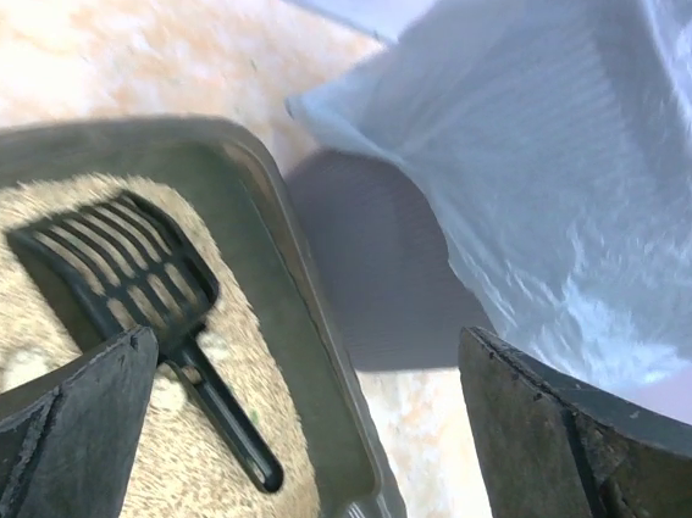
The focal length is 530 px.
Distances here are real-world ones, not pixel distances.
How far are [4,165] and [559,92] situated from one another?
240 millimetres

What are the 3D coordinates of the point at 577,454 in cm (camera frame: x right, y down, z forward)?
(3.7, 3.1, 8.6)

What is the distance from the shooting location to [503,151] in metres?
0.26

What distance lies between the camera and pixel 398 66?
1.113 feet

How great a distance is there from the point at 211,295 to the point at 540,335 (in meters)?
0.21

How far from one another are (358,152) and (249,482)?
230 mm

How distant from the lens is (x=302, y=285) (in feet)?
1.15

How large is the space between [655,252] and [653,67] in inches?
3.10

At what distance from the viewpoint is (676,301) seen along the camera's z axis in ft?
0.83

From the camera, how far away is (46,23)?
354mm

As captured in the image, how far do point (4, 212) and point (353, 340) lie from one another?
26.3cm

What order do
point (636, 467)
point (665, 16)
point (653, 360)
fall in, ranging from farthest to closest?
point (653, 360) → point (665, 16) → point (636, 467)

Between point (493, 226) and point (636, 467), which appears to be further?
point (493, 226)

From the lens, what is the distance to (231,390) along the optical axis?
0.35 m

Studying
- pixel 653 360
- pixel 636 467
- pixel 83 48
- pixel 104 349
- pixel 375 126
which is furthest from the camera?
pixel 83 48

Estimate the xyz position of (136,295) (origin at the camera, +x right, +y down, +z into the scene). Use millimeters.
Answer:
(-127, 22, 308)

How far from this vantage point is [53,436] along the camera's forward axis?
0.282ft

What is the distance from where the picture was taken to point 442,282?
33.9cm

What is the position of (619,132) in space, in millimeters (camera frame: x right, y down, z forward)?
(115, -54, 233)

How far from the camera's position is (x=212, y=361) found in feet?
1.16

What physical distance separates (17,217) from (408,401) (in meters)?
0.37

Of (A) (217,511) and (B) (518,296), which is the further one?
(A) (217,511)

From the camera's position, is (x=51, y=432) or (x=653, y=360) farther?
(x=653, y=360)
